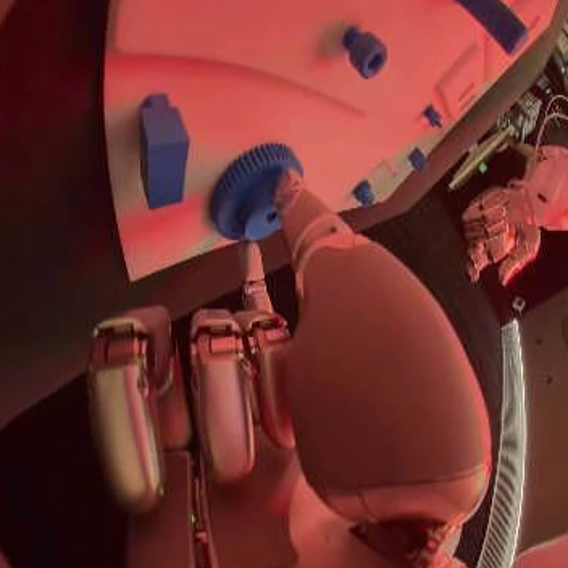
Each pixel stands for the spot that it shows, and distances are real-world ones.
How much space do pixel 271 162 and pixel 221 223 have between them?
0.137 ft

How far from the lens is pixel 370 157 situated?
19.5cm

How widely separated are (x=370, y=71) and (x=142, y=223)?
0.12m

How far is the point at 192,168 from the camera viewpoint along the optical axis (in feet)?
0.33

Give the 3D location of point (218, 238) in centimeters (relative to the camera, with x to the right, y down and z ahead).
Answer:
(-5.1, -2.9, 16.7)

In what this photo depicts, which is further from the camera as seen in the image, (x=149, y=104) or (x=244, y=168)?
(x=244, y=168)

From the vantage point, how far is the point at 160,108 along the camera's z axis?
60 millimetres

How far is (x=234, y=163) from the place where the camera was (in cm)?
11.2

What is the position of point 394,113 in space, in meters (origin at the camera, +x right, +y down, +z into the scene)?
(0.089, -0.116, 0.147)

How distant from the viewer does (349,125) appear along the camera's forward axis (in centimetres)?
13.6

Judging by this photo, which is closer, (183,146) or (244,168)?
(183,146)

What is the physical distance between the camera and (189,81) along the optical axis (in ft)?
0.21

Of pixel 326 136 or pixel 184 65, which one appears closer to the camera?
pixel 184 65

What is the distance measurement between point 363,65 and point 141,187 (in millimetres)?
105

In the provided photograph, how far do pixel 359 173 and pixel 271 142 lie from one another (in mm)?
131

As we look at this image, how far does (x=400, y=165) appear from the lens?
0.26m

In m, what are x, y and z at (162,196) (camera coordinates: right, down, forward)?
(-0.043, -0.024, 0.068)

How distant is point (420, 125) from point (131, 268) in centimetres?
29.0

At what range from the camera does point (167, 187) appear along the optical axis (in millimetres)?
67

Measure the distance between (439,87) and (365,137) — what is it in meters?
0.09

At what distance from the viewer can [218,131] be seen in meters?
0.09
